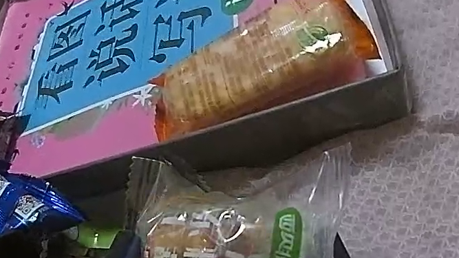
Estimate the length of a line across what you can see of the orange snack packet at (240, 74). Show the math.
Physical span ≈ 9.5 cm
Opposite edges: (155, 113), (360, 20)
Span in pixels = √((360 − 155)² + (113 − 20)²) = 225 px
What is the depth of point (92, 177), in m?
0.18
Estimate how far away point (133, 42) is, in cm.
24.7
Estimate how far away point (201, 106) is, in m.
0.17
